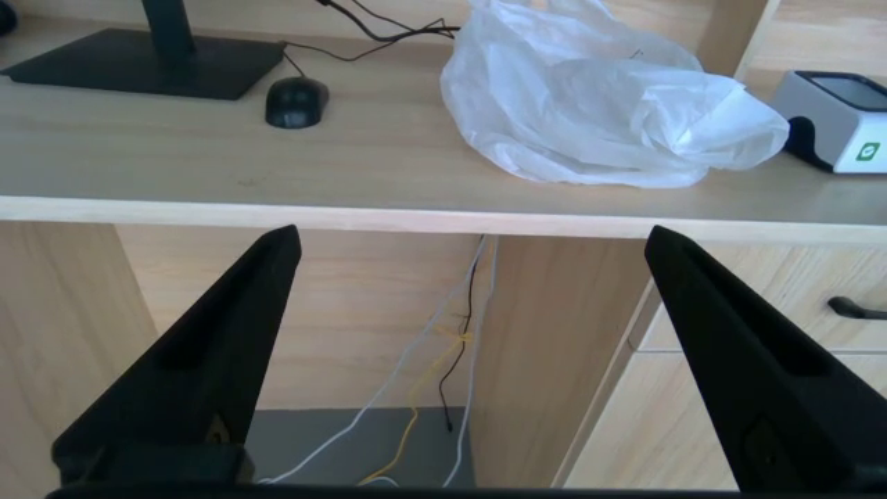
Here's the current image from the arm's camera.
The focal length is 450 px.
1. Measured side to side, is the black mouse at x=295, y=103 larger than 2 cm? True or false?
True.
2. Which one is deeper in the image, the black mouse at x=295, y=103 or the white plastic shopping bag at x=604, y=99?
The black mouse.
